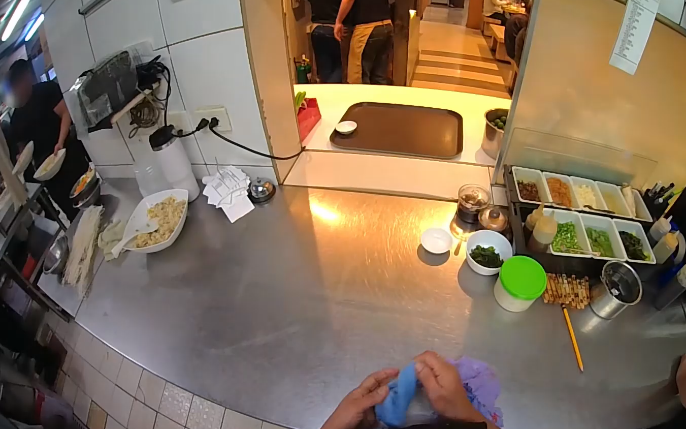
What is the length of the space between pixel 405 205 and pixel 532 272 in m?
0.364

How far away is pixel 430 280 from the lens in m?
0.638

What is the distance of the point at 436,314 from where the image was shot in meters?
0.583

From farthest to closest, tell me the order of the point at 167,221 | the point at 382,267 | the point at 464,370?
1. the point at 167,221
2. the point at 382,267
3. the point at 464,370

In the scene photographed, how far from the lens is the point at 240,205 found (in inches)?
32.83

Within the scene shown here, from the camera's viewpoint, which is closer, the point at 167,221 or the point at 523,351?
the point at 523,351

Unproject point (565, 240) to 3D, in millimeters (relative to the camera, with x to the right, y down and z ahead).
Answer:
(517, 58, 594)

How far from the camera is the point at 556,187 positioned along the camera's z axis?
0.688 meters

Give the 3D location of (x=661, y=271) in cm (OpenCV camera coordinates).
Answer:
(78.3, 13.8, 45.9)

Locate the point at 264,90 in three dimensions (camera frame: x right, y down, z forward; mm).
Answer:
(-205, -304, 718)

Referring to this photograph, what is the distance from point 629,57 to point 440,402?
73.2 cm

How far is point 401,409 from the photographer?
1.174 ft

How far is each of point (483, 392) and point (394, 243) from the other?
0.387 metres

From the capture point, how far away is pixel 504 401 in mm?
432

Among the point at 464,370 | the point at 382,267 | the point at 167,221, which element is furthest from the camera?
the point at 167,221

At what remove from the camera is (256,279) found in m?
0.686

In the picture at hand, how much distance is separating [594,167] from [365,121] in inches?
31.47

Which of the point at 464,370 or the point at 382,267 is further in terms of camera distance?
the point at 382,267

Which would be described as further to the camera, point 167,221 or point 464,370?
point 167,221

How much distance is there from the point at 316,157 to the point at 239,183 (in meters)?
0.259

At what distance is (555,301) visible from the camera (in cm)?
54.3

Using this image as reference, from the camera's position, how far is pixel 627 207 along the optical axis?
583 mm

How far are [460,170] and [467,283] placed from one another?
0.388m
